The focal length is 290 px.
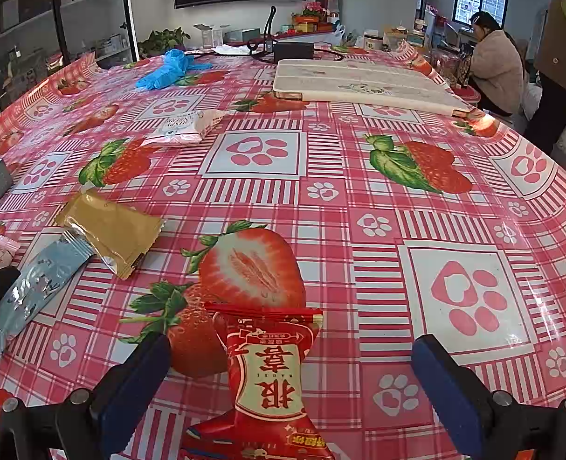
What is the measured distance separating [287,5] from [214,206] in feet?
11.584

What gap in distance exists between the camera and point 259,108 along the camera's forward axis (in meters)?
0.281

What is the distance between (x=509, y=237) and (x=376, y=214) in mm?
97

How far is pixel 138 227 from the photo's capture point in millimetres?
143

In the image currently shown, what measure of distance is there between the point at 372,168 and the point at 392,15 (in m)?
5.082

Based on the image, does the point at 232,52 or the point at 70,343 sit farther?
the point at 232,52

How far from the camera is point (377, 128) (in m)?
0.249

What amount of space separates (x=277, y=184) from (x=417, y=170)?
4.18 inches

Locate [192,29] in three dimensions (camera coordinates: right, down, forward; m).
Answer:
(-0.753, -1.677, 1.881)

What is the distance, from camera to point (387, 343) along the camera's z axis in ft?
0.356

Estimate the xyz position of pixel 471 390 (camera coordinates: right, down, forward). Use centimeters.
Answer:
(5.4, 4.5, 6.0)

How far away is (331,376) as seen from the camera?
0.100 meters

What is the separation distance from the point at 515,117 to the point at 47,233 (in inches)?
89.07

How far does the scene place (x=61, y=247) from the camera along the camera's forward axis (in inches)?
5.48

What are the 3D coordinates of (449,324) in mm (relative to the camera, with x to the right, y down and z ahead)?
(77, 43, 112)

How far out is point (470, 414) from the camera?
0.172 feet

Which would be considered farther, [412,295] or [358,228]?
[358,228]

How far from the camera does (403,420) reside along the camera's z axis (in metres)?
0.084

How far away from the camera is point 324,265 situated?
5.45 inches

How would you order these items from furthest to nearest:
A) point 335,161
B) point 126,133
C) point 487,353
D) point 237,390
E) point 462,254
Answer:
1. point 126,133
2. point 335,161
3. point 462,254
4. point 487,353
5. point 237,390

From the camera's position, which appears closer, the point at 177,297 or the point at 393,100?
the point at 177,297

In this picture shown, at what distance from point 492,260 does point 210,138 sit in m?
0.229

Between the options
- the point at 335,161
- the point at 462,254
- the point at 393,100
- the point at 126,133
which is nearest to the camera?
the point at 462,254
